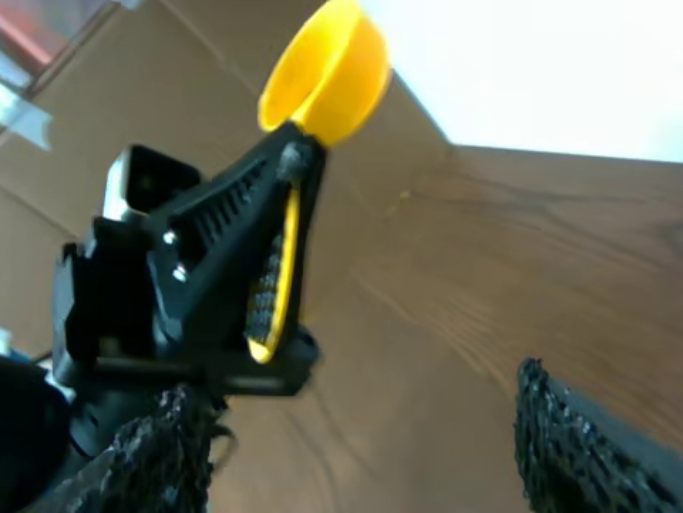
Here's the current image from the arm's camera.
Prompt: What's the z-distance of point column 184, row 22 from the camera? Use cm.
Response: Estimated at 72.9 centimetres.

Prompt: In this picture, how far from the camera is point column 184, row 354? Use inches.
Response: Its depth is about 6.1 inches.

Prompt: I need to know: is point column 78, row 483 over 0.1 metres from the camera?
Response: no

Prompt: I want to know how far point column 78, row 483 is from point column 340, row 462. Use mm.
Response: About 619 millimetres, straight-line.

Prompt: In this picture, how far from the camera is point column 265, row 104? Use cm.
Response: I'd estimate 21.1 centimetres.

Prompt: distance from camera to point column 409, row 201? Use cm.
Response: It's 94.0 centimetres away.

